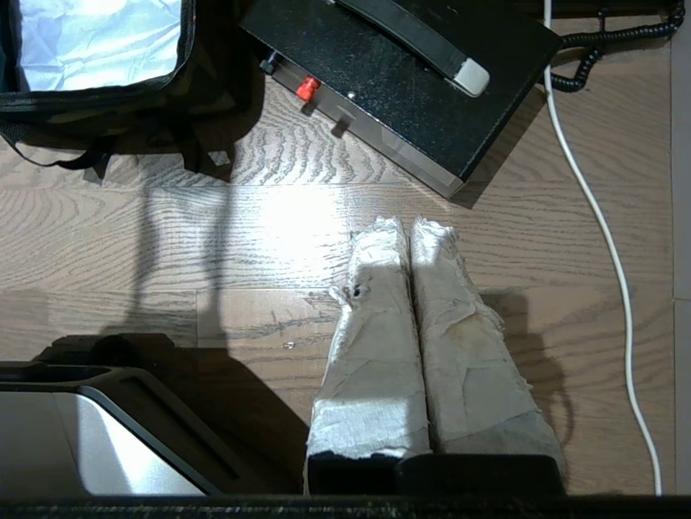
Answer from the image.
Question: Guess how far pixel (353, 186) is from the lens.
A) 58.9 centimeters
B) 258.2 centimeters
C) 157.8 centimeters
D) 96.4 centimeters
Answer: A

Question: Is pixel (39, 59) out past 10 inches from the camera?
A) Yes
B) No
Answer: A

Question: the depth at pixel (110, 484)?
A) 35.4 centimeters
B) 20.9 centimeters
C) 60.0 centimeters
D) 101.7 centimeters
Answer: A

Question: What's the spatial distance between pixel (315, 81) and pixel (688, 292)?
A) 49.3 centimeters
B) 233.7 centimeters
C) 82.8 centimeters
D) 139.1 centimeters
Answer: A

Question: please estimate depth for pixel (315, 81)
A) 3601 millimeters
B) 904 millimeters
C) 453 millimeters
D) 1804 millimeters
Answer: C

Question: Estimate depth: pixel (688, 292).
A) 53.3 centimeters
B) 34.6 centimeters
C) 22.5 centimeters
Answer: A

